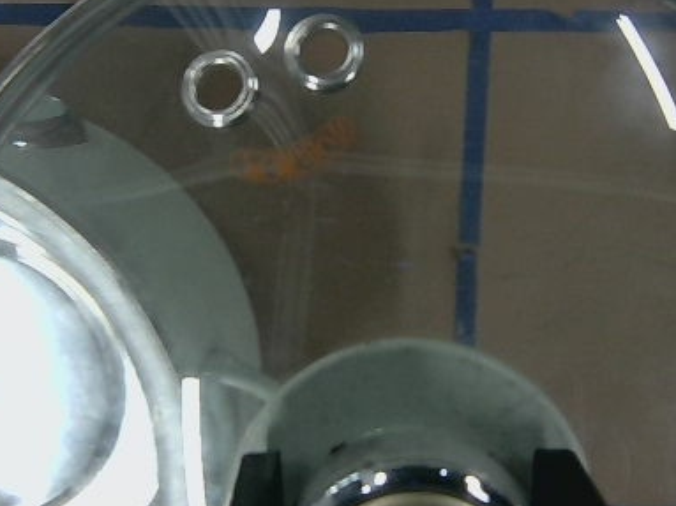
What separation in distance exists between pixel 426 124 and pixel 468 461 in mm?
258

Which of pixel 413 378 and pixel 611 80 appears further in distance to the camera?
pixel 611 80

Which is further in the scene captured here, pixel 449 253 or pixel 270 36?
pixel 449 253

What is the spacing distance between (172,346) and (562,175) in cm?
19.9

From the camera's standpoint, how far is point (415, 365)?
0.16 m

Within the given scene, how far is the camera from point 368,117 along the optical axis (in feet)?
1.23

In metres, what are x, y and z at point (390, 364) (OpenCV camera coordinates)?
(0.010, 0.021, 0.158)

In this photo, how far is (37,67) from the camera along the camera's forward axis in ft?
0.63

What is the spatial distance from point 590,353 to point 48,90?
0.923ft

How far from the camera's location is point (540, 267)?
1.271ft

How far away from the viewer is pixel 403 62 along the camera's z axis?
371 millimetres

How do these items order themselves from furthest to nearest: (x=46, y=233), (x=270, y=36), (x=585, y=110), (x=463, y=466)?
1. (x=585, y=110)
2. (x=270, y=36)
3. (x=46, y=233)
4. (x=463, y=466)

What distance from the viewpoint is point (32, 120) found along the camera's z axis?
8.24 inches

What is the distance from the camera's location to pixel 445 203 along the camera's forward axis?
1.268 ft

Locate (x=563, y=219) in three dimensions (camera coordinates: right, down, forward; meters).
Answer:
(0.106, -0.016, 0.383)

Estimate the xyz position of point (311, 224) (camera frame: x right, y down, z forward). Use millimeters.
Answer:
(-12, -13, 379)

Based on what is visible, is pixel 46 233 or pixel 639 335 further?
pixel 639 335

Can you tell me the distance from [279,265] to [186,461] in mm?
112

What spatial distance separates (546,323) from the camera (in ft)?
1.28

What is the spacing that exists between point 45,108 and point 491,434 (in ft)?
0.45

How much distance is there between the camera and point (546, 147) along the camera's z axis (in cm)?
37.8

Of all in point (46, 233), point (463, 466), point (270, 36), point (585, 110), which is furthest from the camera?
point (585, 110)

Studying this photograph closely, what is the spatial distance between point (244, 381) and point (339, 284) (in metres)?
0.10
